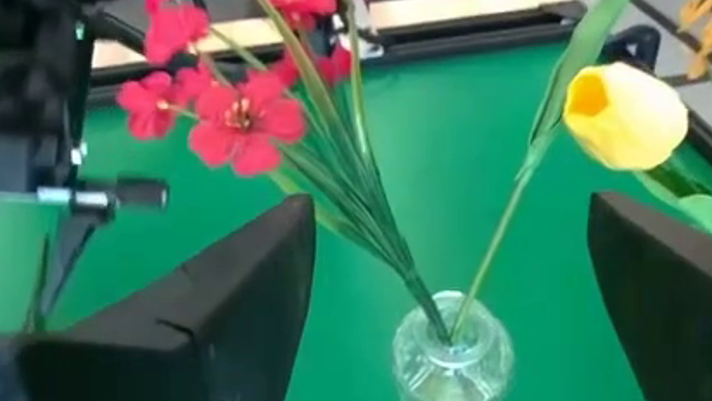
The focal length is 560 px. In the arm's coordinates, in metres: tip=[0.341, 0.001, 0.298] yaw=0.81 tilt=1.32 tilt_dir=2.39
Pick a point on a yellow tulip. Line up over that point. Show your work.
Yellow tulip: at (626, 114)
Going straight down, the gripper lands: below the image
Error right in the image ≈ 0.060 m
Error up in the image ≈ 0.064 m
Image right, in the arm's axes = (cos(yaw), sin(yaw)) = (cos(0.81), sin(0.81)) = (0.689, 0.724)
Image up, in the arm's axes = (-sin(yaw), cos(yaw)) = (-0.724, 0.689)
Move = error right * image right + error up * image up = 0.060 * (0.689, 0.724) + 0.064 * (-0.724, 0.689) = (-0.005, 0.088) m
Goal = tip + move = (0.341, 0.001) + (-0.005, 0.088) = (0.336, 0.089) m
Distance to move = sqrt((-0.005)^2 + 0.088^2) = 0.088 m
Lined up already (within 0.02 m)? 0.088 >= 0.02, so no
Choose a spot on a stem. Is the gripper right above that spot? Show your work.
Stem: at (465, 305)
Going straight down, the gripper lands: below the image
Error right in the image ≈ 0.020 m
Error up in the image ≈ 0.125 m
Image right, in the arm's axes = (cos(yaw), sin(yaw)) = (cos(0.81), sin(0.81)) = (0.689, 0.724)
Image up, in the arm's axes = (-sin(yaw), cos(yaw)) = (-0.724, 0.689)
Move = error right * image right + error up * image up = 0.020 * (0.689, 0.724) + 0.125 * (-0.724, 0.689) = (-0.077, 0.101) m
Goal = tip + move = (0.341, 0.001) + (-0.077, 0.101) = (0.264, 0.102) m
Distance to move = sqrt((-0.077)^2 + 0.101^2) = 0.127 m
Lined up (within 0.02 m)? 0.127 >= 0.02, so no
